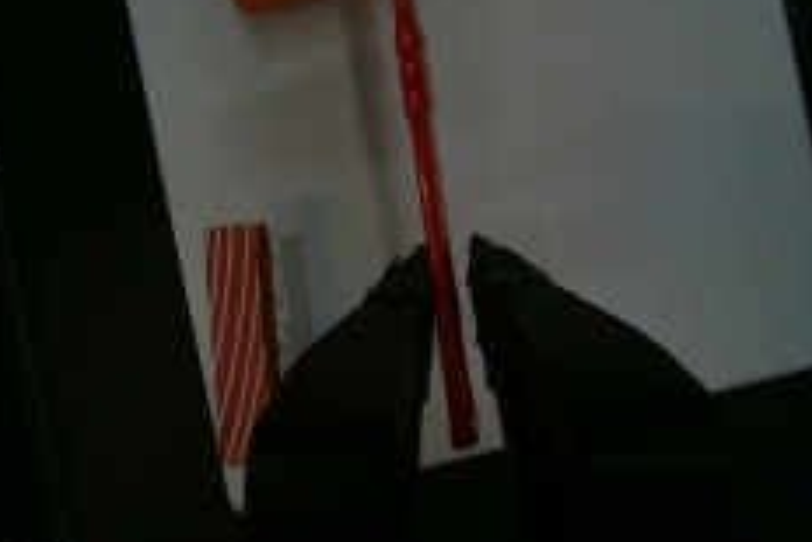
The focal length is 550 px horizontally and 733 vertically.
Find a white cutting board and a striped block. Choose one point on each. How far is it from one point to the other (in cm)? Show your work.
White cutting board: at (621, 106), depth ~ 21.7 cm
Striped block: at (239, 257), depth ~ 21.8 cm
Difference across the image ~ 15.8 cm
Depth difference = 21.8 - 21.7 = 0.1 cm
Straight-line distance = sqrt(difference across the image**2 + depth difference**2) = sqrt(15.8**2 + 0.1**2) = 15.8 cm
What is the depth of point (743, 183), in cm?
20.9
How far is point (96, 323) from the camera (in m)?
0.263
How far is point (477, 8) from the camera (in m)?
0.227
